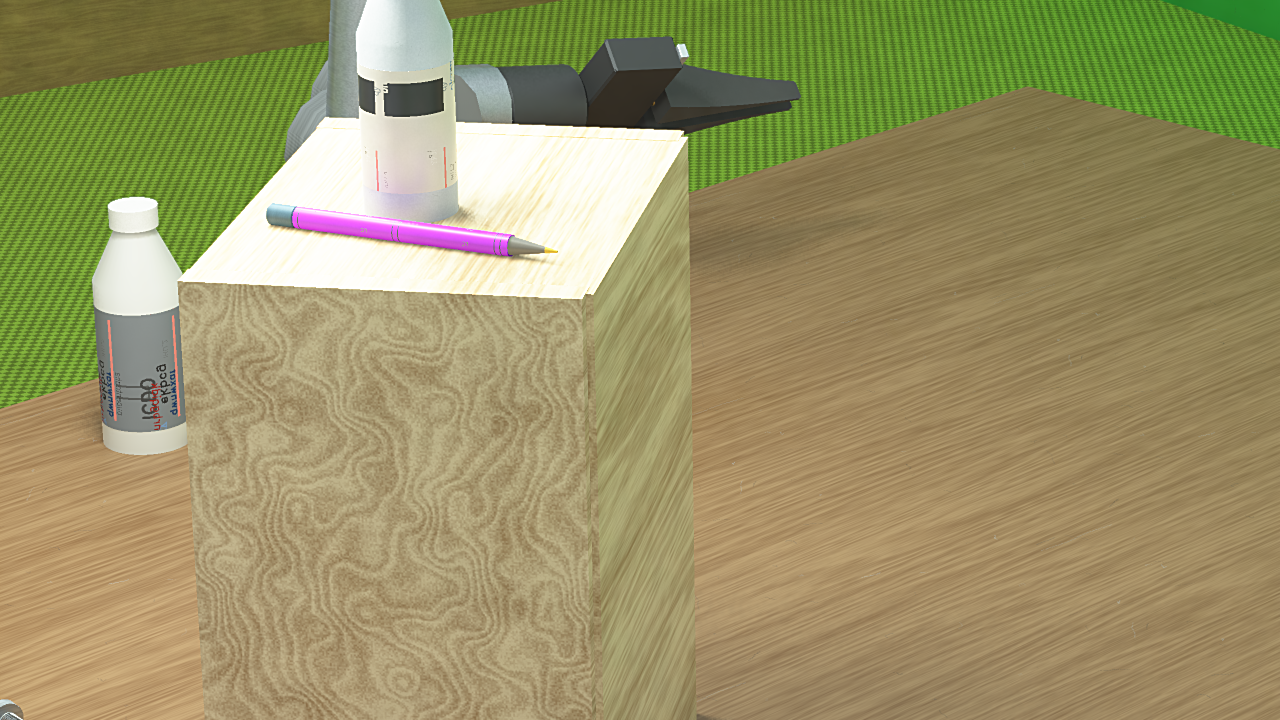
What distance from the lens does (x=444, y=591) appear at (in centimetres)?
179.4

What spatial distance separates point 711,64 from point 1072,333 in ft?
11.41

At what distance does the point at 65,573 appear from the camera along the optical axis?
7.436ft

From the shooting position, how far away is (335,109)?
250.2 centimetres

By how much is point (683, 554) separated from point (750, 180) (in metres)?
0.97

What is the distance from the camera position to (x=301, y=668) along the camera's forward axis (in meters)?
1.82

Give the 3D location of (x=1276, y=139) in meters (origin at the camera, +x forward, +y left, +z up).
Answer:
(5.642, -0.908, 0.314)

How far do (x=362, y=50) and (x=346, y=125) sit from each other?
6.75 inches

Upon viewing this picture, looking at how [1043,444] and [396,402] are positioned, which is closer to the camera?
[396,402]

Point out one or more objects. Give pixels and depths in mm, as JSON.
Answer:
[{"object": "bottle", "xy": [139, 334], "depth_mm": 2412}]

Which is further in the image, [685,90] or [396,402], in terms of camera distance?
[685,90]

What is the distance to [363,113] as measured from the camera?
72.05 inches

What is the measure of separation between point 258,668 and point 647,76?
0.85m

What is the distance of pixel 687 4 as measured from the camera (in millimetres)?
6395

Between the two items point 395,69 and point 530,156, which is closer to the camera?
point 395,69

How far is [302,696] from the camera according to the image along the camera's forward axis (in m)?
1.83

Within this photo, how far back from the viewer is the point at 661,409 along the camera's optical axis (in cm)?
192.1

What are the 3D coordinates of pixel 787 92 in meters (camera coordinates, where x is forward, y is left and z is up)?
(2.704, -0.101, 0.183)
